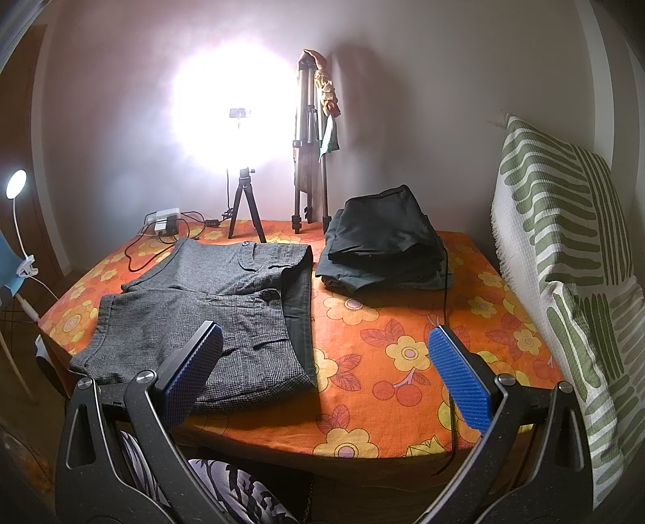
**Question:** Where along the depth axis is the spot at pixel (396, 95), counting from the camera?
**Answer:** ~54.7 cm

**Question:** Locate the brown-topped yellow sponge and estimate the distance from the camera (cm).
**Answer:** The camera can't see the brown-topped yellow sponge from here.

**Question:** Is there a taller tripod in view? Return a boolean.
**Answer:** true

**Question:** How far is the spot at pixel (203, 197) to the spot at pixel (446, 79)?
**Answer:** ~84.2 cm

